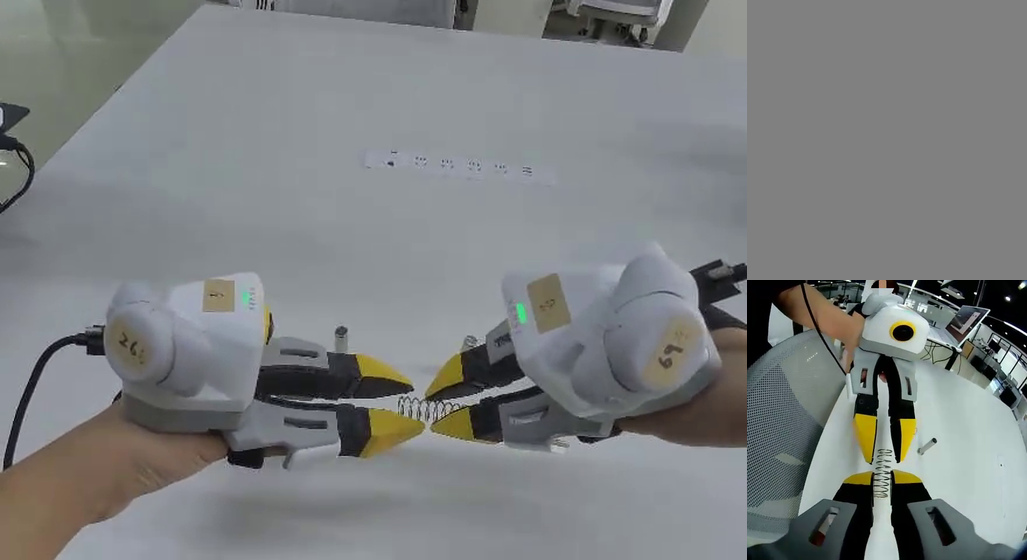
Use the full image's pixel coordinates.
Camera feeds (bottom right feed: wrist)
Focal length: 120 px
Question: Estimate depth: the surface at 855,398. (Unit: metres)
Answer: Roughly 0.124 metres

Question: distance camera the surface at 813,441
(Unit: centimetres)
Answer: Roughly 23.0 centimetres

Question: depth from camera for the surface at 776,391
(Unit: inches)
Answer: Roughly 5.5 inches

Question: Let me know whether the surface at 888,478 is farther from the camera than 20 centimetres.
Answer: Nope

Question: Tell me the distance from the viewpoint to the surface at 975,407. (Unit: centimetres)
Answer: Roughly 43.1 centimetres

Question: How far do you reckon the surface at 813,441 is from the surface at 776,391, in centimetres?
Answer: Roughly 13.3 centimetres

